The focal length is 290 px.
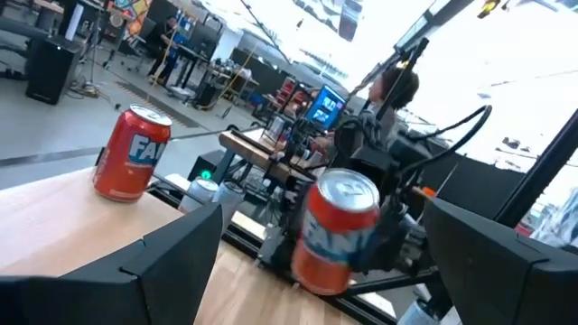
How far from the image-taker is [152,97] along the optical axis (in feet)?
15.186

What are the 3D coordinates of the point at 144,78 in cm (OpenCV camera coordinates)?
(-268.0, -156.9, 531.1)

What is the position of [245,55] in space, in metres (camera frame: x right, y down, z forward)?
(-0.820, -1.967, 5.253)

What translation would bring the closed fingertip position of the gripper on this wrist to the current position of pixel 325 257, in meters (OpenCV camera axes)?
(0.021, 0.065, 0.157)

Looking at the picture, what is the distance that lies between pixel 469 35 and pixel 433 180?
6.316ft

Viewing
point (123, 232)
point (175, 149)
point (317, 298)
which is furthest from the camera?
point (175, 149)

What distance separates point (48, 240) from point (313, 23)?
535.6cm

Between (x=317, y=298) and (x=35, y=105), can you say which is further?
(x=35, y=105)

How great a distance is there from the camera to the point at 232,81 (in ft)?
17.643

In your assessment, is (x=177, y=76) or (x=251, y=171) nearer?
(x=251, y=171)

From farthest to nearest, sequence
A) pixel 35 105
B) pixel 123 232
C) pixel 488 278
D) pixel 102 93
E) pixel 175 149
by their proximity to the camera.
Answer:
1. pixel 102 93
2. pixel 175 149
3. pixel 35 105
4. pixel 123 232
5. pixel 488 278

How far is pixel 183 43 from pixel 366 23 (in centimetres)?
310.5

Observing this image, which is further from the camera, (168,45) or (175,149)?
(168,45)

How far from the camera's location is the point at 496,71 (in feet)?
12.843

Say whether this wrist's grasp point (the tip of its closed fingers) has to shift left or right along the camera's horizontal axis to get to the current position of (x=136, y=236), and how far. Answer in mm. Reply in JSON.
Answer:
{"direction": "left", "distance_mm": 194}

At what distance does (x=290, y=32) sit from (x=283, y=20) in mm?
244

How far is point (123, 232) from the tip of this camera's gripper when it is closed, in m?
0.320

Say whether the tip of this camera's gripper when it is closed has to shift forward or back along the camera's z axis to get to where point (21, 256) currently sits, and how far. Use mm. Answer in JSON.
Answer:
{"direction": "forward", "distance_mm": 143}

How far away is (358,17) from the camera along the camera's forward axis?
4.503 meters

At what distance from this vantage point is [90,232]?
1.044ft

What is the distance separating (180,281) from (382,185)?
0.297m

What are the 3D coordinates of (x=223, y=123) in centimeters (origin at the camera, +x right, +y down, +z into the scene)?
(-122.5, -75.9, 533.4)

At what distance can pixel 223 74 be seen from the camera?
5.321 metres

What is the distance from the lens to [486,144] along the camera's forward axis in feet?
13.888

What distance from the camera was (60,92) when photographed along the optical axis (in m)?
2.763

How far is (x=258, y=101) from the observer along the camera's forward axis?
17.740 ft

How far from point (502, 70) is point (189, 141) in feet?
13.922
